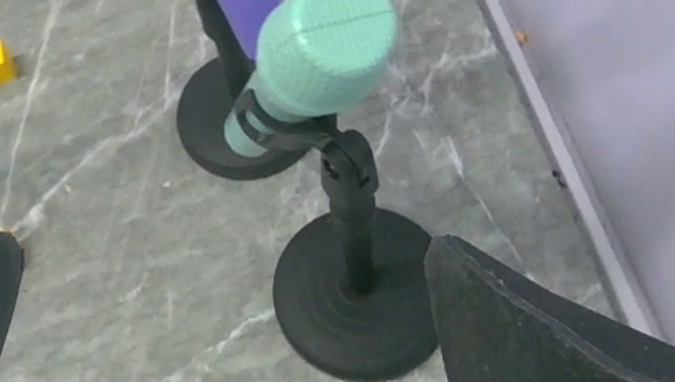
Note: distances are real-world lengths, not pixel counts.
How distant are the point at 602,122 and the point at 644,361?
1.505 feet

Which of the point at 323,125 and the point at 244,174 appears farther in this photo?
the point at 244,174

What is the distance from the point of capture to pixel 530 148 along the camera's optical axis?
517mm

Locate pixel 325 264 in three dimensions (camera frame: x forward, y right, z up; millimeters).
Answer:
(467, -10, -47)

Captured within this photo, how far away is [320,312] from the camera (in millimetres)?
453

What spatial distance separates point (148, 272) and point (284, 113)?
240 mm

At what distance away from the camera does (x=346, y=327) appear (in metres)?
0.449

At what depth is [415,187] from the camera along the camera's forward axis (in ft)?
1.664

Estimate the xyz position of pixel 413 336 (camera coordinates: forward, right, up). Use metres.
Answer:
(0.449, 0.044, -0.088)

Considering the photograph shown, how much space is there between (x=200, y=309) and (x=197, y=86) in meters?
0.171

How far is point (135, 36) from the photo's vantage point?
0.577 metres

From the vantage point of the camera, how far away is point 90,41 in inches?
22.69

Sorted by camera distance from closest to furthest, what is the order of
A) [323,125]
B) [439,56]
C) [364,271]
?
[323,125] → [364,271] → [439,56]

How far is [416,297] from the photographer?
1.497 ft

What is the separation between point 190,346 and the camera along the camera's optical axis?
0.463 m

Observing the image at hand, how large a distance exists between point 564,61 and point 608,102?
0.213ft

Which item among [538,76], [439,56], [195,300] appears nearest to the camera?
[195,300]

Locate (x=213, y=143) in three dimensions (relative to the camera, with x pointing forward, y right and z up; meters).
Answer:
(0.512, -0.091, 0.035)

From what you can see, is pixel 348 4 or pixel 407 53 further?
pixel 407 53

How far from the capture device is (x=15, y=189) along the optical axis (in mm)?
518

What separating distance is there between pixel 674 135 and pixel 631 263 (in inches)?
4.69

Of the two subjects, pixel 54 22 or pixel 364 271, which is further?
pixel 54 22

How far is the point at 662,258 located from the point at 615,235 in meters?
0.043
